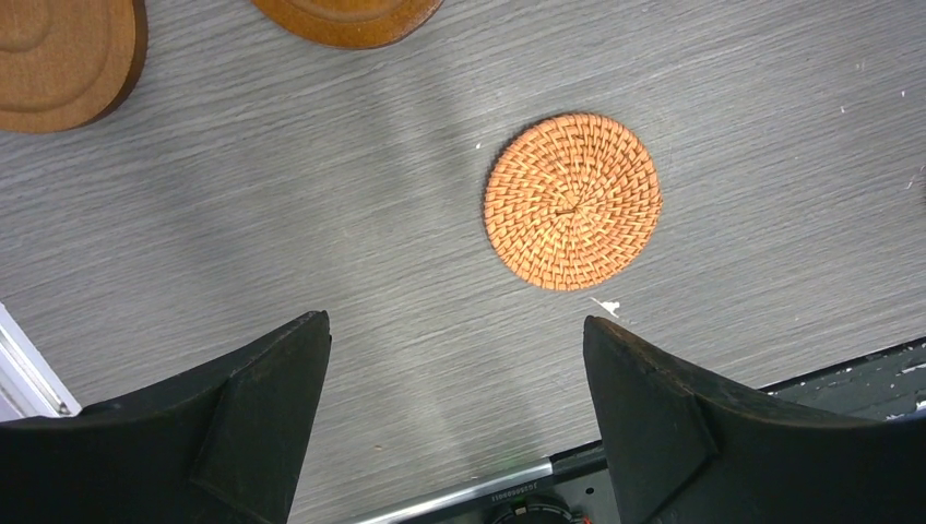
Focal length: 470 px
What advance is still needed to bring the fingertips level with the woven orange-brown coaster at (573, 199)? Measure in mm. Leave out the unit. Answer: 111
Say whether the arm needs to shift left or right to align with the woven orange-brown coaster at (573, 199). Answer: right
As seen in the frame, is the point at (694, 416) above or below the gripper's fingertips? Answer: below
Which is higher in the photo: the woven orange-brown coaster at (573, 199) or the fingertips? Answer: the woven orange-brown coaster at (573, 199)
